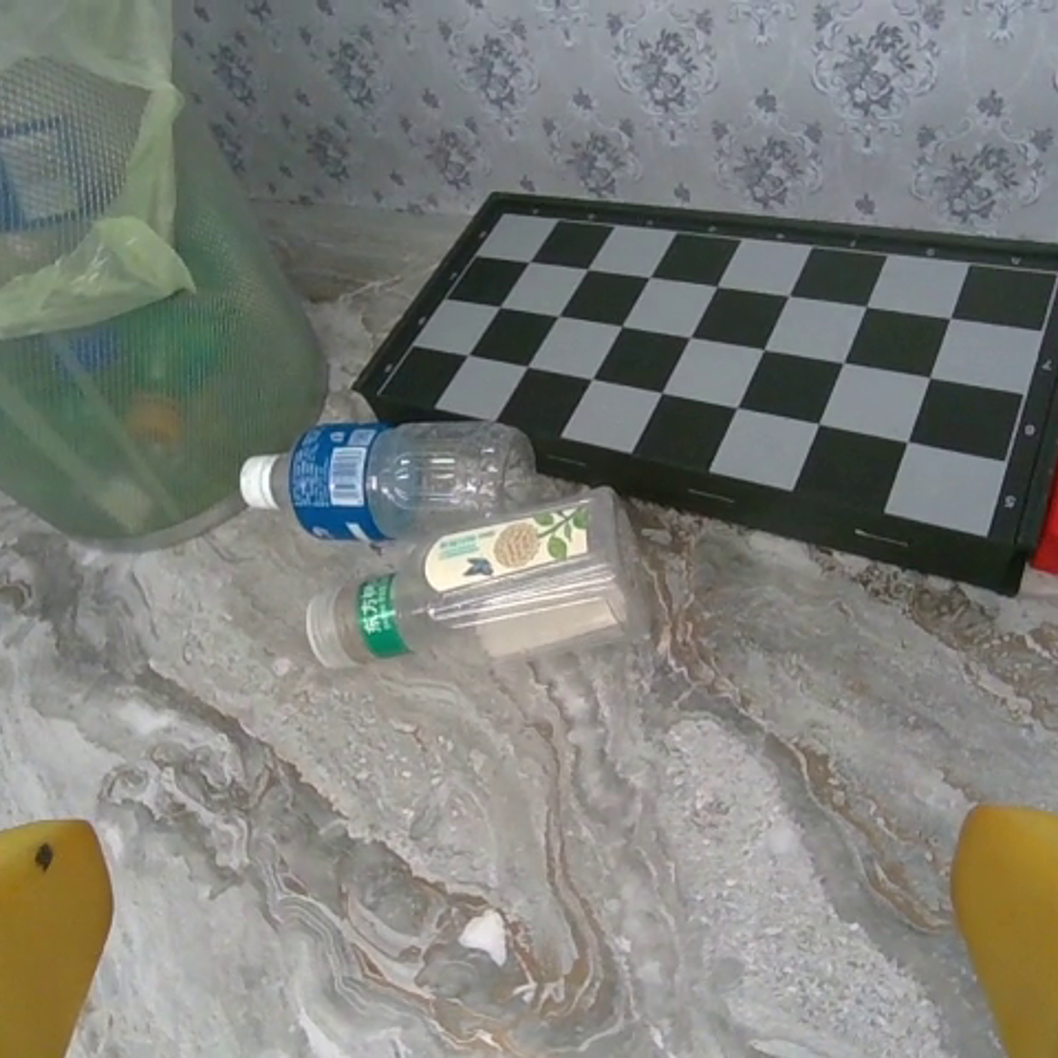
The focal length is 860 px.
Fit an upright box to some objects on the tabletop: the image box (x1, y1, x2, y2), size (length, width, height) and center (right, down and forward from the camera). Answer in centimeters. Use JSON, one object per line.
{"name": "clear plastic bottle", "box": [306, 487, 652, 668], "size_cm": [16.2, 5.1, 6.5], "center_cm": [-2.6, 3.7, 40.7]}

